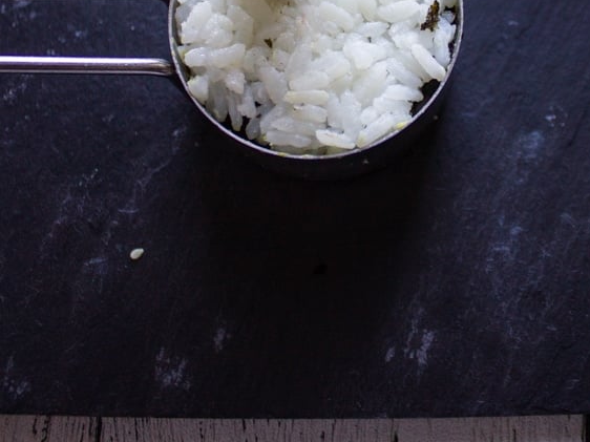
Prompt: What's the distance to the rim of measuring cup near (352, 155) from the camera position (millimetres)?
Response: 303

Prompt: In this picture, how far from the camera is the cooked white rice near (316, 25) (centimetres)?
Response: 31.4

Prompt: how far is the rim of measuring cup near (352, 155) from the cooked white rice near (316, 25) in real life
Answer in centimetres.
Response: 3.1

